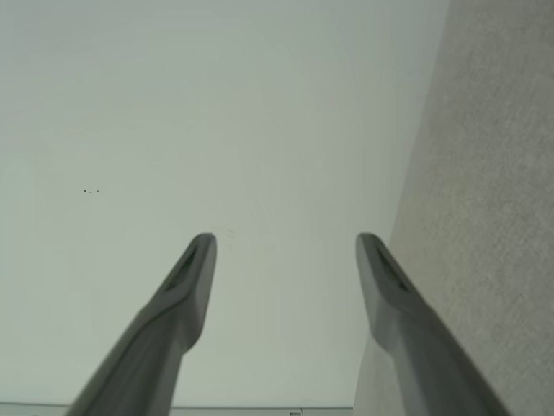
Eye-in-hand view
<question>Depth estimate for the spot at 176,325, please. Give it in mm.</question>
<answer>The spot at 176,325 sits about 79 millimetres away.</answer>
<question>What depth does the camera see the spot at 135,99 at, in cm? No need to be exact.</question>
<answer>About 57 centimetres.</answer>
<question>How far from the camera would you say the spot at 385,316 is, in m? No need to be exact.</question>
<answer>0.08 metres, roughly.</answer>
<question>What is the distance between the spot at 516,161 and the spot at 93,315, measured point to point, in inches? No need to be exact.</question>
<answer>I get 36 inches.</answer>
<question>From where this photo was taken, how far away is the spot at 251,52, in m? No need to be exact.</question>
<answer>It's 0.52 metres away.</answer>
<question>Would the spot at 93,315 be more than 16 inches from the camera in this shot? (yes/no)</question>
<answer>Yes.</answer>
